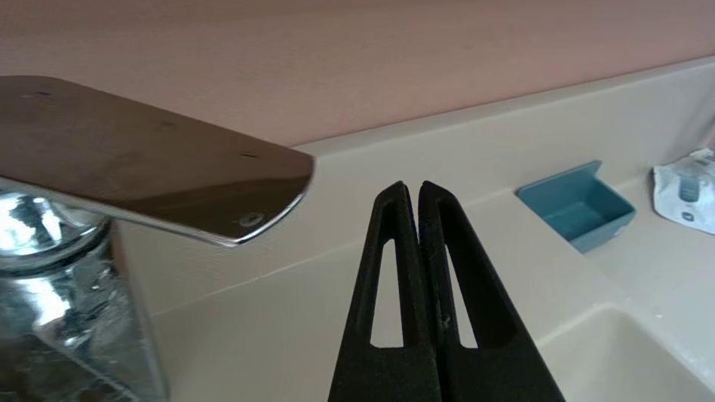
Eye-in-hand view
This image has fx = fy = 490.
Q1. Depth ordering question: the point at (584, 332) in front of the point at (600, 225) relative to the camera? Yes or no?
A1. yes

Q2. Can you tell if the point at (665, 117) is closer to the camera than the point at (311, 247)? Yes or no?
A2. no

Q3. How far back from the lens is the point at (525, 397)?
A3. approximately 0.069m

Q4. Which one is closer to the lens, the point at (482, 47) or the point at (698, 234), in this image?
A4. the point at (482, 47)

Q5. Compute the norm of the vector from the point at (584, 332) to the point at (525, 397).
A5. approximately 0.271m

